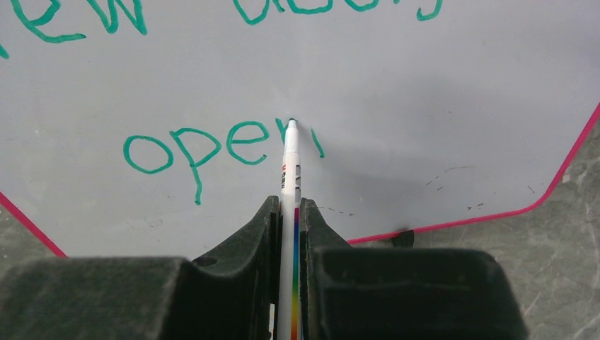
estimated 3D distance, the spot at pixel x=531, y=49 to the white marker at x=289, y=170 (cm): 16.0
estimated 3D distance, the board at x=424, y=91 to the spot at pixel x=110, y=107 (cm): 18.6
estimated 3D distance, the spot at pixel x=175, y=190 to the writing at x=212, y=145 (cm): 5.0
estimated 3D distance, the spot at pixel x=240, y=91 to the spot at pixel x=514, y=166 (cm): 21.8
